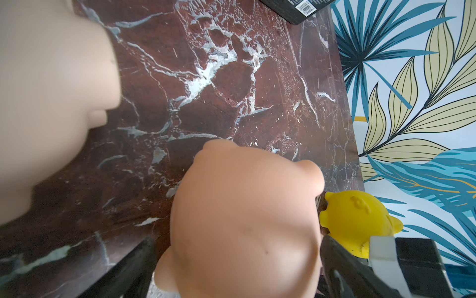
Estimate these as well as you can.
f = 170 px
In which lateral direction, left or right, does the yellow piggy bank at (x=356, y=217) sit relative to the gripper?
Right
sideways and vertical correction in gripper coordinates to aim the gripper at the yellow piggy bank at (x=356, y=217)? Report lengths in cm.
Right by 20.0 centimeters; down by 13.6 centimeters
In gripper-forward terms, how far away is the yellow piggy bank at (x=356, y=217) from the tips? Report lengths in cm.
13.9 centimeters
